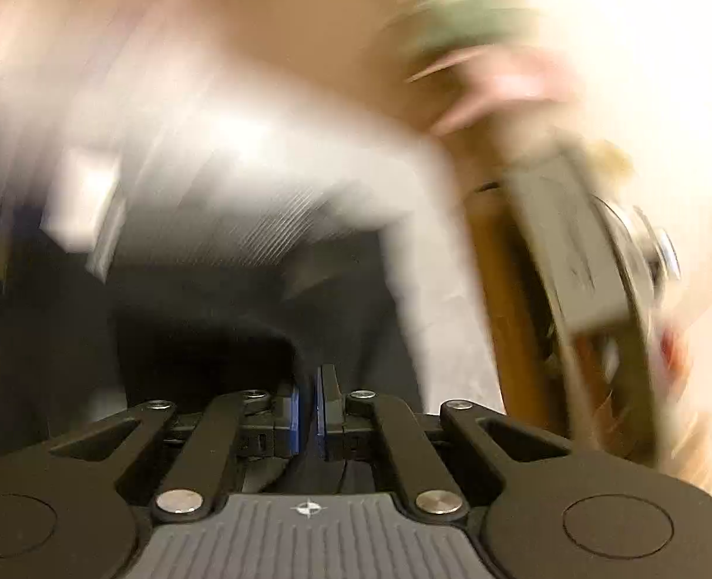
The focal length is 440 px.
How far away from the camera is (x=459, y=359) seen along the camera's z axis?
0.446 metres

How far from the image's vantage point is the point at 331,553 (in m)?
0.052

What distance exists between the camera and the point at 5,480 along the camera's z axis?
0.161ft

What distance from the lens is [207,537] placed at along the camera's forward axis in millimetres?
51

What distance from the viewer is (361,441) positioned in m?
0.091

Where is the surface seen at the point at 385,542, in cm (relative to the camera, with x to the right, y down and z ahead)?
(0.5, 3.5, 5.4)

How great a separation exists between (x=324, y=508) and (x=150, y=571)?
0.027 meters

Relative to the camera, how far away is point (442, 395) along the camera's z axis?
0.405 meters

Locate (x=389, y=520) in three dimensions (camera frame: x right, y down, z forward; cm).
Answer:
(0.5, 3.3, 5.8)

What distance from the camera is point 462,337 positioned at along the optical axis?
468 millimetres

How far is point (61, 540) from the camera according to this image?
43 millimetres

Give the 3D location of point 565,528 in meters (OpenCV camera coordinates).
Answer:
(0.032, 0.035, 0.053)

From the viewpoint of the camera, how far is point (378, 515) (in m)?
0.058
